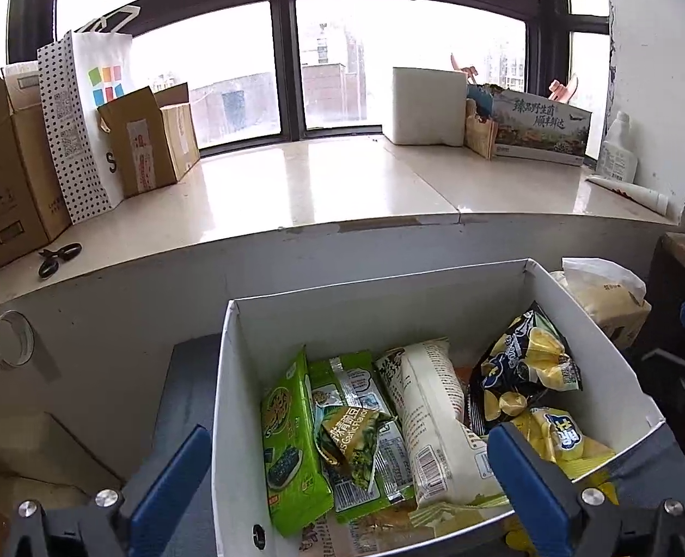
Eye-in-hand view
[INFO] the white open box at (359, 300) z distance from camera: 28.5 cm
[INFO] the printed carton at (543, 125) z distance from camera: 59.8 cm
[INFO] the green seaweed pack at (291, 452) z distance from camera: 22.5 cm
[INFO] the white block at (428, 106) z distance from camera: 63.1 cm
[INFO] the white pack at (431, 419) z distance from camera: 20.0 cm
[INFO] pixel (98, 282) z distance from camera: 33.8 cm
